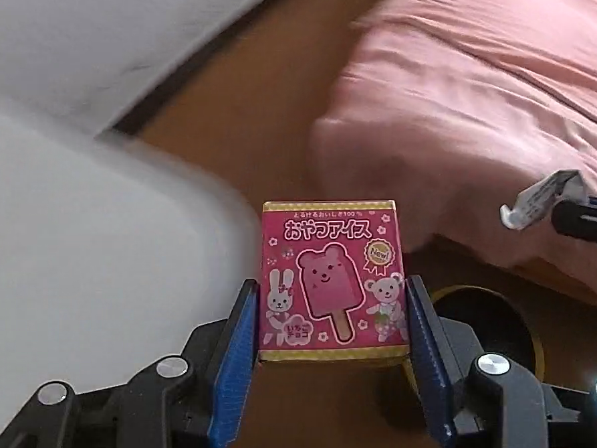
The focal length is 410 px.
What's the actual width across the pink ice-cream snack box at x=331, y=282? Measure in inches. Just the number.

1.6

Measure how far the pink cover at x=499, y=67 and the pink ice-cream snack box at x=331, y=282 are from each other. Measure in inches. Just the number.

32.8

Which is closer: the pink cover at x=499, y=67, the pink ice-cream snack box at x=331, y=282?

pink ice-cream snack box

